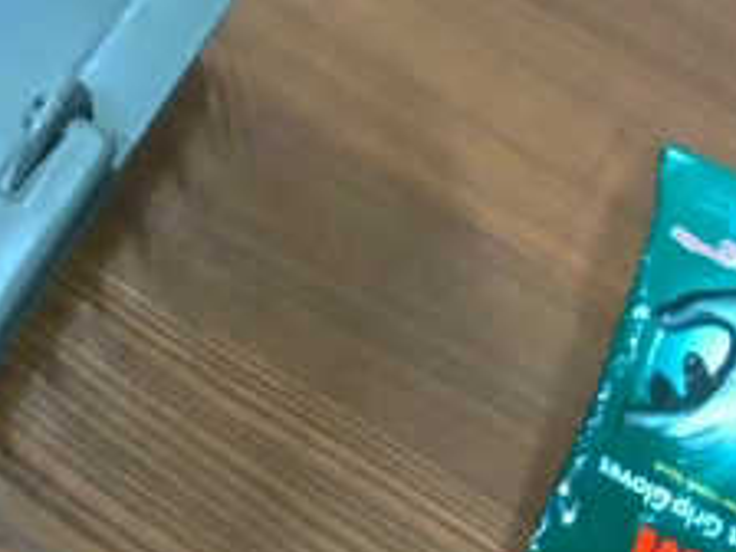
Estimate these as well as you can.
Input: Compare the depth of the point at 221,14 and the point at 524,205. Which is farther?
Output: The point at 524,205
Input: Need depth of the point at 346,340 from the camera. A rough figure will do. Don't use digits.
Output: Forty-eight centimetres
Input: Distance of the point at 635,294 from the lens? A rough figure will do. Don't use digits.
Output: Fifty-two centimetres
